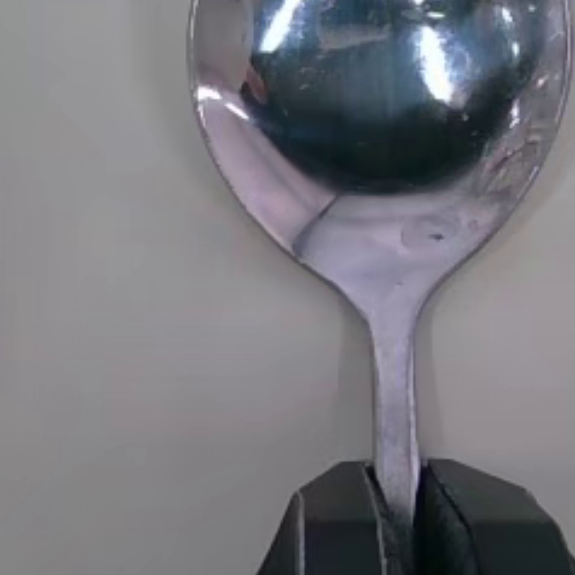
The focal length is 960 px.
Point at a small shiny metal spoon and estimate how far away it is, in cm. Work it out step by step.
Position in the image: (382, 22)
Edge pixels: (195, 99), (507, 215)
Size in pixels = √((507 - 195)² + (215 - 99)²) = 333 px
Physical size ≈ 3.7 cm
Depth = focal length · physical size / size in pixels = 960 · 3.7 / 333 = 10.7 cm
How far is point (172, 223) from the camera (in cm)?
11.3
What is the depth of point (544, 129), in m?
0.104
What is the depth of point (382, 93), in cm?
10.2
